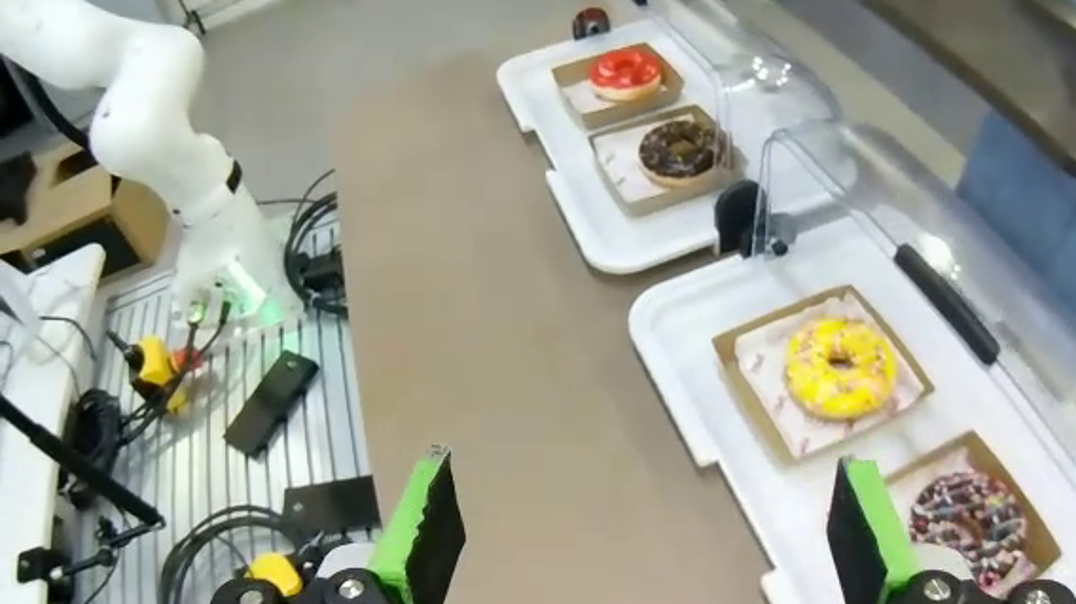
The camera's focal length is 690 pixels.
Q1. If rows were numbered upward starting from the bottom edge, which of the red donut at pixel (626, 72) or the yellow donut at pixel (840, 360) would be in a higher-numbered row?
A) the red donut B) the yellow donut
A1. A)

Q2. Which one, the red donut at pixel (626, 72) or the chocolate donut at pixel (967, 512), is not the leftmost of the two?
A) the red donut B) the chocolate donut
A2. B)

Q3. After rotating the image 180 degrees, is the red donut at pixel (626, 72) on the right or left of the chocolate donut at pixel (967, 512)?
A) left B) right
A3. B)

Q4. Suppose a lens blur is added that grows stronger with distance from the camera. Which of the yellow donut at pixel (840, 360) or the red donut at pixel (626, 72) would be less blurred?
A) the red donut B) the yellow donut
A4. B)

